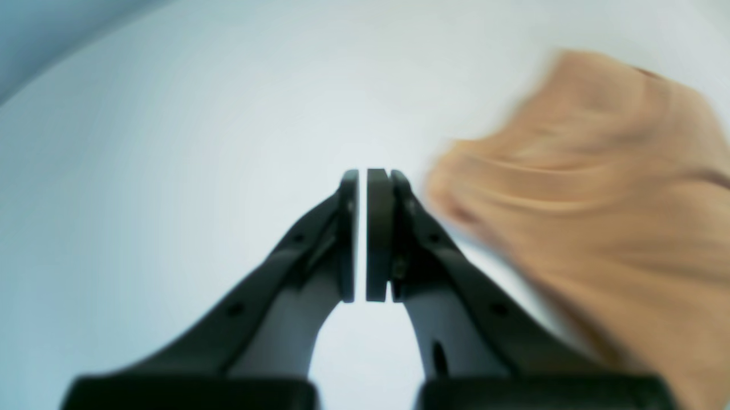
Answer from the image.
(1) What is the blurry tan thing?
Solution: It looks like a piece of crumpled tan fabric, though it's too blurry to be sure.
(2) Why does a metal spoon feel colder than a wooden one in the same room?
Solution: Metal conducts heat away from your hand faster than wood does.
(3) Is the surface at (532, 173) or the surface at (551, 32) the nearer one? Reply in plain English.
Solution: It's the surface at (532, 173).
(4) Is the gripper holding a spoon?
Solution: No, there's no spoon in the gripper.
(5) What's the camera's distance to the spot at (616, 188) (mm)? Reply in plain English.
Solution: Roughly 233 mm from the viewpoint.
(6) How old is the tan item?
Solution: I can't tell its age from the photo.
